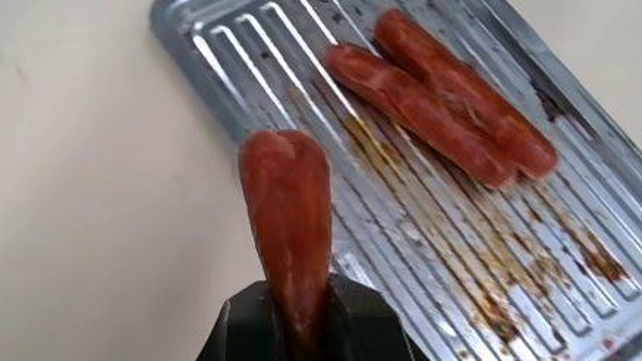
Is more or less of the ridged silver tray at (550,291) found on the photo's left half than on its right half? less
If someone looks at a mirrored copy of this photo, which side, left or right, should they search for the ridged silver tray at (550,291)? left
